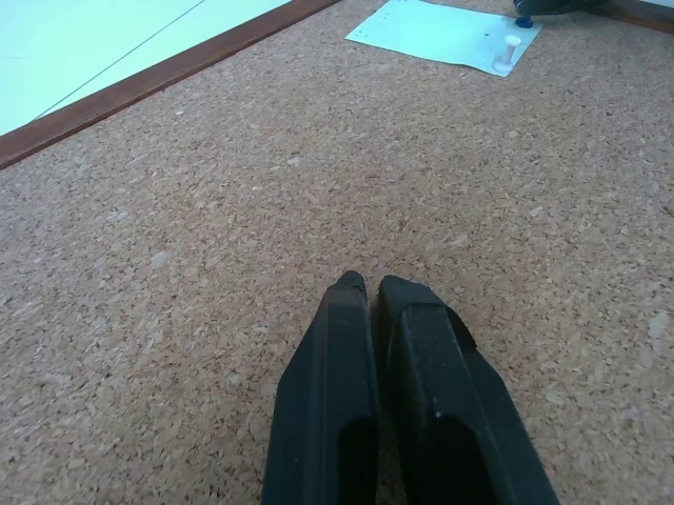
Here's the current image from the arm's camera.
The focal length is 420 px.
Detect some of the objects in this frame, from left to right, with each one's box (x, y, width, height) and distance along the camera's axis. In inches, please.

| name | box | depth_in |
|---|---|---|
| white paper sheet | [346, 0, 195, 77] | 7.4 |
| white push pin | [494, 35, 27, 39] | 6.5 |
| blue push pin | [515, 16, 18, 12] | 7.2 |

